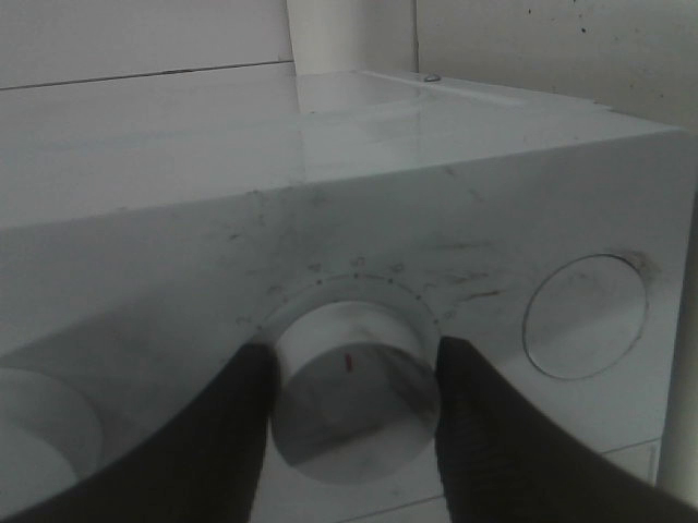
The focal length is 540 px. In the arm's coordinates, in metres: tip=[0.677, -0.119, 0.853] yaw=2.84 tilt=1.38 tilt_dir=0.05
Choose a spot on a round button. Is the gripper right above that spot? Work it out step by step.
Round button: pixel (584, 316)
Spot straight below the gripper: (349, 381)
Error right in the picture ≈ -0.009 m, ignoring height (the point only appears right of the landing spot because of the viewpoint)
Error up in the picture ≈ -0.002 m
Picture right, in the arm's axes = (cos(yaw), sin(yaw)) = (cos(2.84), sin(2.84)) = (-0.955, 0.297)
Picture up, in the arm's axes = (-sin(yaw), cos(yaw)) = (-0.297, -0.955)
Move = error right * picture right + error up * picture up = -0.009 * (-0.955, 0.297) + (-0.002) * (-0.297, -0.955) = (0.009, -0.001) m
Goal = tip + move = (0.677, -0.119) + (0.009, -0.001) = (0.686, -0.120) m
Distance to move = sqrt(0.009^2 + (-0.001)^2) = 0.009 m
Lined up (within 0.02 m)? 0.009 < 0.02, so yes
